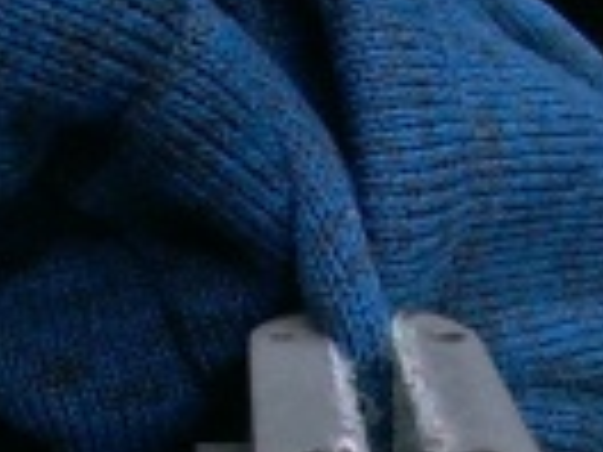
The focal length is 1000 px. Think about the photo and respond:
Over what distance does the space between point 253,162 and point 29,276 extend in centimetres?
3.1

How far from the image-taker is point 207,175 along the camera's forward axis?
0.334 ft

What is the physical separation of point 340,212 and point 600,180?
5.4 centimetres

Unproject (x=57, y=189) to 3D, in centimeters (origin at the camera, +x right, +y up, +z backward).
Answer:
(-2.6, 0.4, -10.5)

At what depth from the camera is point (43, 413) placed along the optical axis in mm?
111

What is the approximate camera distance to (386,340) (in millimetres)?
106

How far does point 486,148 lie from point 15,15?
0.202ft

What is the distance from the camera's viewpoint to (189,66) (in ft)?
0.319

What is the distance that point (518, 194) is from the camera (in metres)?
0.134

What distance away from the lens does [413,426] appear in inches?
3.43

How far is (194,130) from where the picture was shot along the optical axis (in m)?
0.099

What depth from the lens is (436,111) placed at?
4.54 inches

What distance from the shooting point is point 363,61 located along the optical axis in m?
0.110

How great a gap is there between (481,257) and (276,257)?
3.4cm

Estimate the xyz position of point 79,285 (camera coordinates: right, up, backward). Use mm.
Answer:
(-26, -7, -115)

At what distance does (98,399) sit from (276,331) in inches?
0.93

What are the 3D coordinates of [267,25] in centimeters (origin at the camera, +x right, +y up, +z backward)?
(-0.4, 2.3, -11.9)

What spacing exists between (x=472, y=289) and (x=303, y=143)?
38mm
